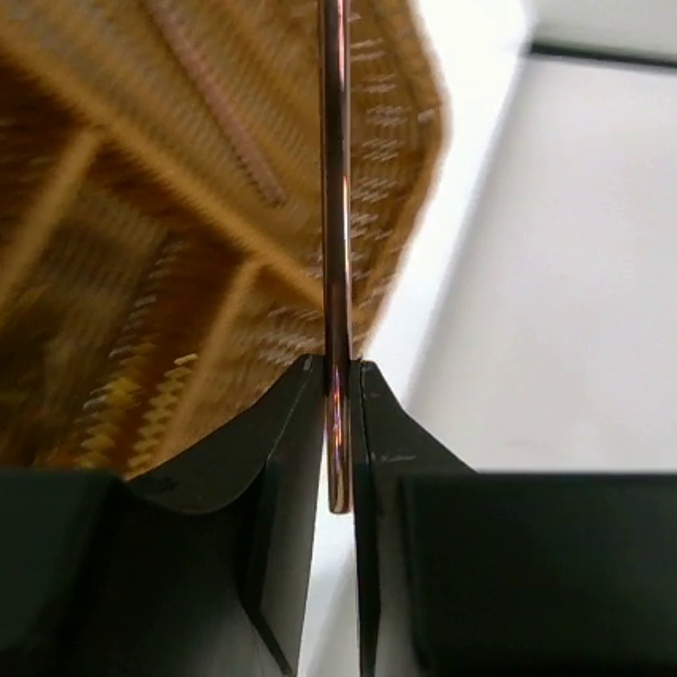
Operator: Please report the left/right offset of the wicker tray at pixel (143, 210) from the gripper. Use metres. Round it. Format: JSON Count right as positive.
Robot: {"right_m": -0.07}
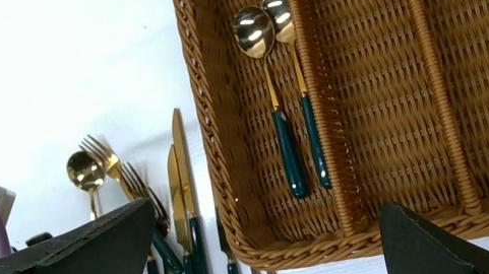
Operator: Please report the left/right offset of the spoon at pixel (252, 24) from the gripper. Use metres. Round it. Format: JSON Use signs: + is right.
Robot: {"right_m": -0.02}
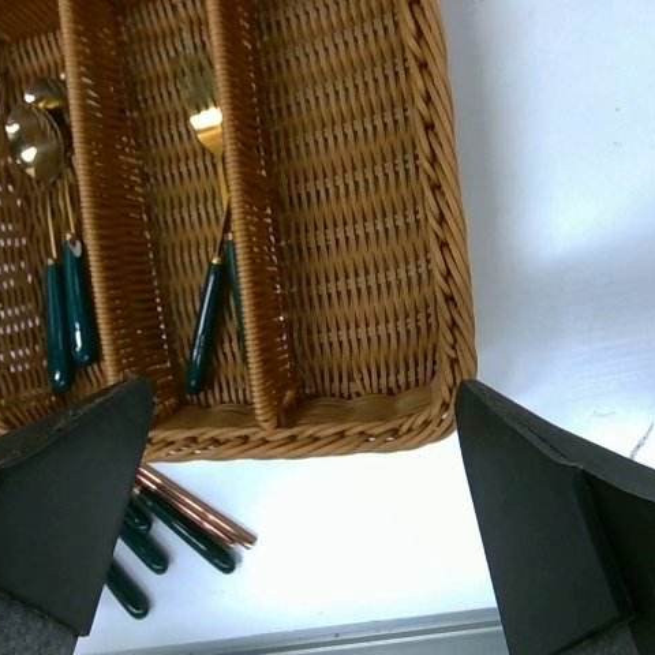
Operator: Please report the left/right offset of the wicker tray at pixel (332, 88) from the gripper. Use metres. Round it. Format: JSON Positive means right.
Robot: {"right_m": 0.01}
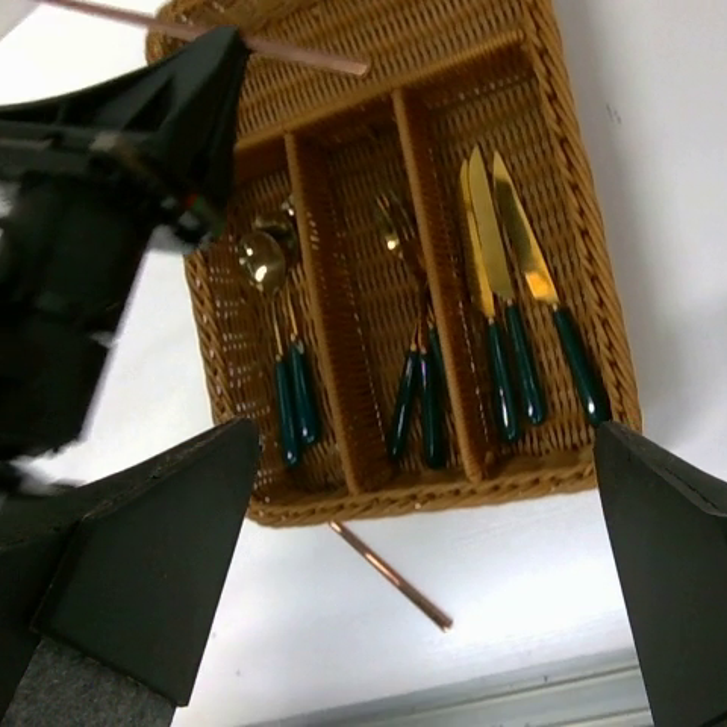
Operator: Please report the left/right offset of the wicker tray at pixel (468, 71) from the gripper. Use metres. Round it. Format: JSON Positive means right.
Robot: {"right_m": 0.02}
